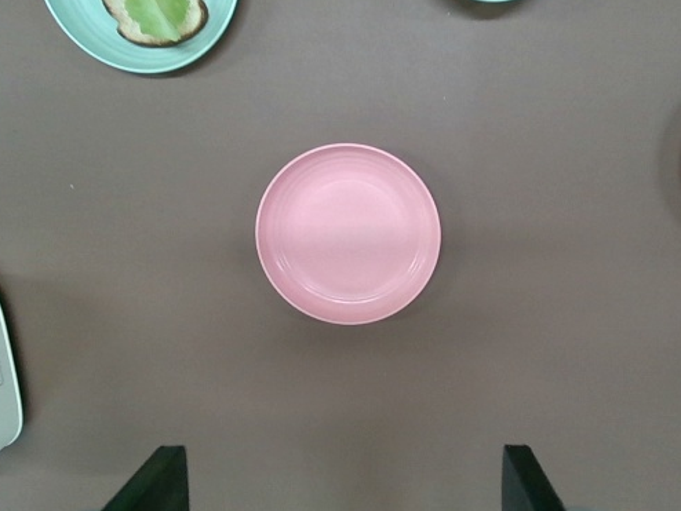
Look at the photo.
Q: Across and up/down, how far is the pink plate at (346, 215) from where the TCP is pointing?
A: 1.1 inches left; 2.7 inches up.
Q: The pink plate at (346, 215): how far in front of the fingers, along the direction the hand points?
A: About 17.1 inches.
